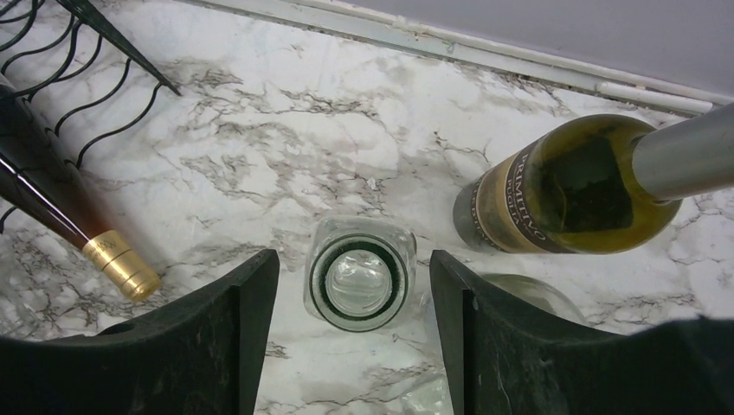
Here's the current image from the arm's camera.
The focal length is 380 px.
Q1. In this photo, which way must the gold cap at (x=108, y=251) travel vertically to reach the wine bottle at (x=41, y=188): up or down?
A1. up

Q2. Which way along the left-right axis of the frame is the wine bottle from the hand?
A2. left

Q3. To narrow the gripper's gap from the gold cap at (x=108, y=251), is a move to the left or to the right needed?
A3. left

